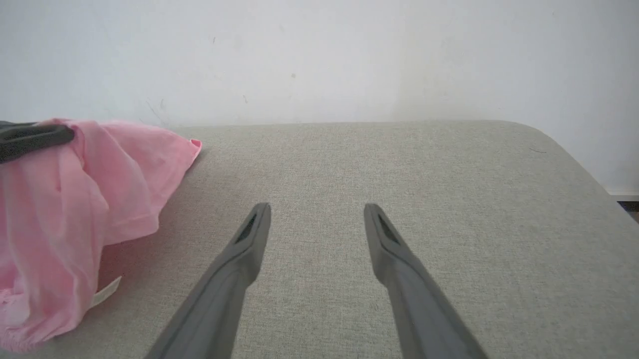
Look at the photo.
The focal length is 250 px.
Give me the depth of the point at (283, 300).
about 201 mm
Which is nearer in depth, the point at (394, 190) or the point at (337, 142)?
the point at (394, 190)
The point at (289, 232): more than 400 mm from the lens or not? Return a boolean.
false
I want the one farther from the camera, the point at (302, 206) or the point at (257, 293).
the point at (302, 206)
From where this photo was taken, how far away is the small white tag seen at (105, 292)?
about 217 mm
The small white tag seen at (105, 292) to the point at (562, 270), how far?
about 405 mm
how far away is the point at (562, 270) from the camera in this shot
about 202 mm
